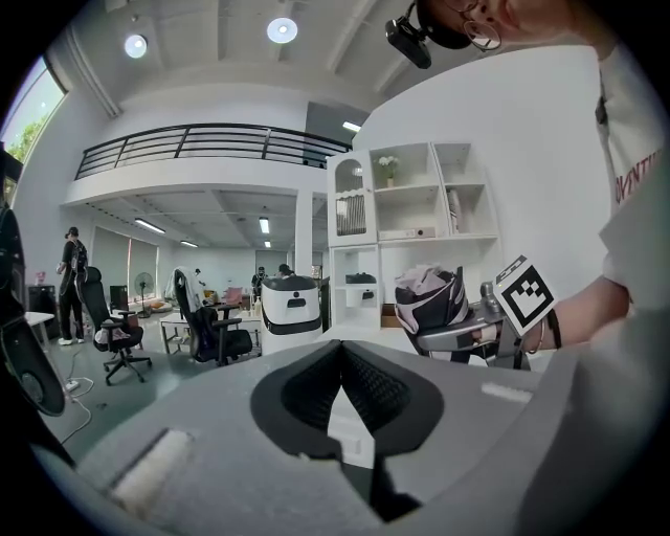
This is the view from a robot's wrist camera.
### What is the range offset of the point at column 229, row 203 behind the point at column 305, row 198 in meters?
around 0.52 m

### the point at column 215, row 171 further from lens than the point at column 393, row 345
yep

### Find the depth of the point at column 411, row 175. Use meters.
around 0.94 m

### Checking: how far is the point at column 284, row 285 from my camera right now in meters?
around 1.23 m

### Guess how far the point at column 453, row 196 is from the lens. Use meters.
around 0.67 m

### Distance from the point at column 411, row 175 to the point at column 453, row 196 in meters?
around 0.38 m

